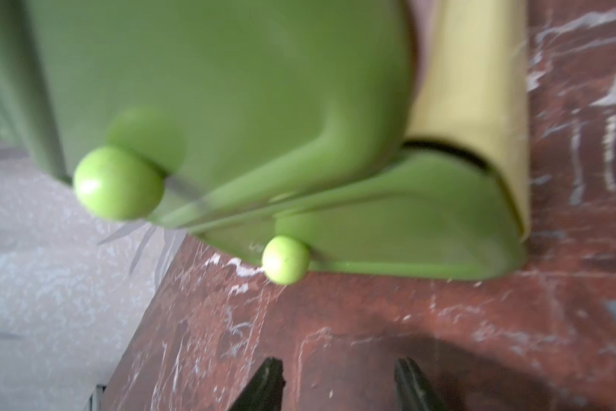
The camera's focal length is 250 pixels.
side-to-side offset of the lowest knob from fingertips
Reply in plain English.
From here, 26 mm to the left.
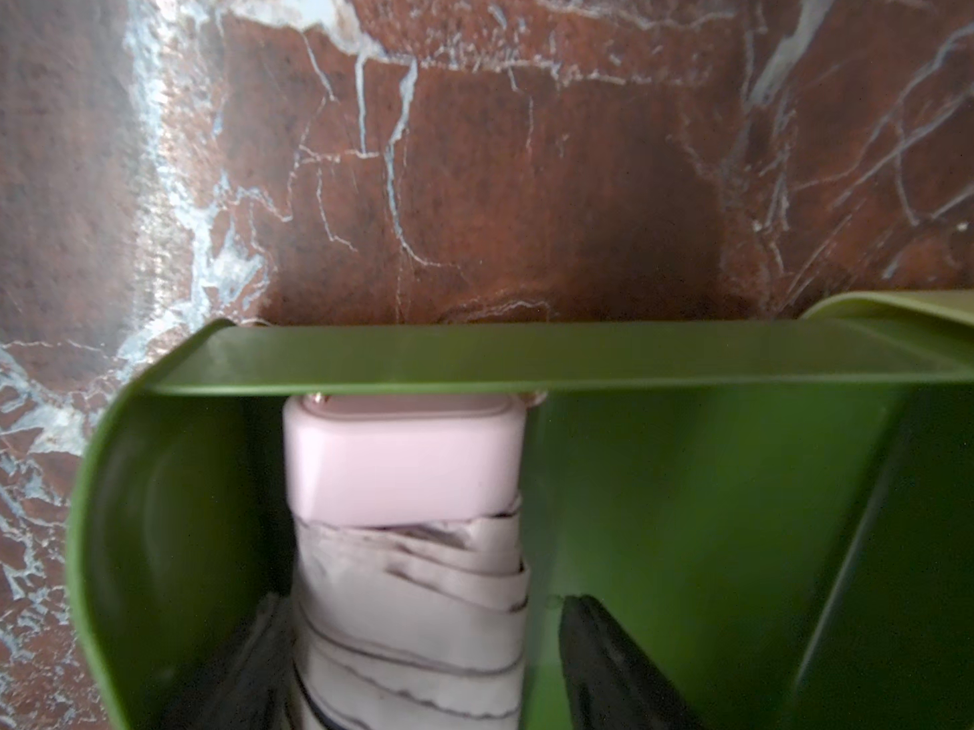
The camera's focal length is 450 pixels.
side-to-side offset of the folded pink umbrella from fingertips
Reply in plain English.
From here, 4 mm to the left.
